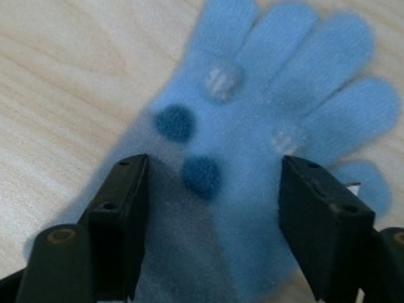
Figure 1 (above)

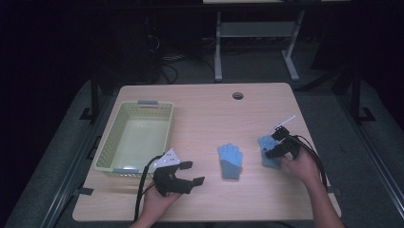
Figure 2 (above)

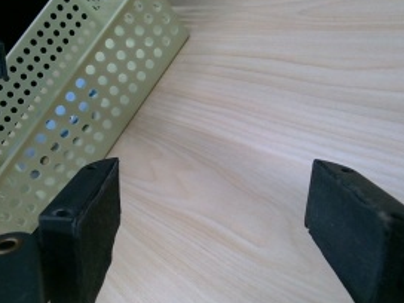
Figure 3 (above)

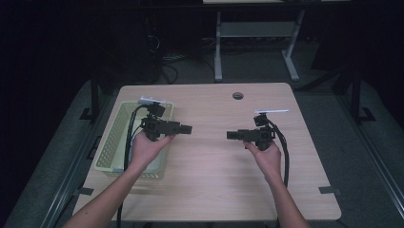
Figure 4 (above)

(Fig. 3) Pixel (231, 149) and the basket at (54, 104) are 155 millimetres apart.
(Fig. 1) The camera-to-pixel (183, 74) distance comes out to 115 millimetres.
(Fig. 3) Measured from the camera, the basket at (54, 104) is 270 millimetres away.
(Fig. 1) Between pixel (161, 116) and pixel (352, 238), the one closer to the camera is pixel (352, 238).
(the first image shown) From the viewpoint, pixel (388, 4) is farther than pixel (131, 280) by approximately 43 millimetres.
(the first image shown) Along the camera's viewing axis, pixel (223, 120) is 114 millimetres out.
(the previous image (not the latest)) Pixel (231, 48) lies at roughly 307 millimetres from the camera.
